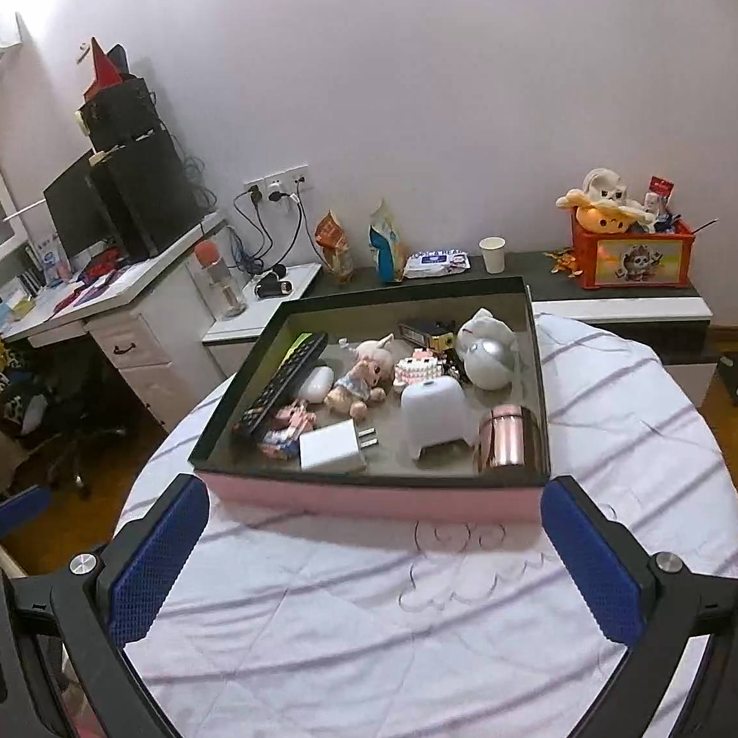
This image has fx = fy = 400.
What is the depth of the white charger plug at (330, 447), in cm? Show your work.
Real span: about 6.6 cm
Opposite edges: (299, 452), (377, 441)
Span in the image = sqrt((377 - 299)^2 + (452 - 441)^2) = 79 px
Depth = focal length * real span / span in the image = 400 * 6.6 / 79 = 33.4 cm
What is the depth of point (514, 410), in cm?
27.1
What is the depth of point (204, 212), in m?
1.284
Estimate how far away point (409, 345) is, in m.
0.431
